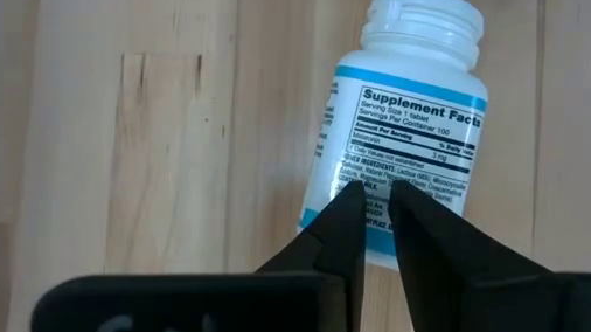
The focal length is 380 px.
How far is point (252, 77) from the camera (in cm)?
15.5
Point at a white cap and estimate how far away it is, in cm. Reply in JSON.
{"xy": [426, 14], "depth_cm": 10.2}
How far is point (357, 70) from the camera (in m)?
0.105
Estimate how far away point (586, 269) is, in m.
0.135
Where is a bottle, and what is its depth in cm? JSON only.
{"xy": [408, 98], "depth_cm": 10.2}
